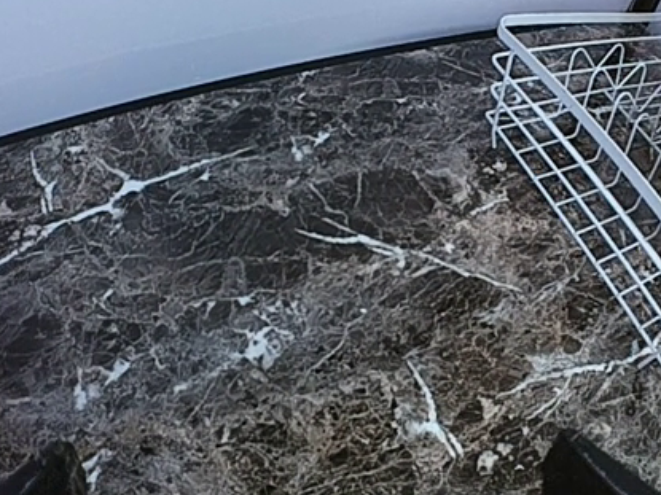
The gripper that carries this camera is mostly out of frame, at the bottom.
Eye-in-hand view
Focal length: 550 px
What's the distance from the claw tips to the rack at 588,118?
0.324 meters

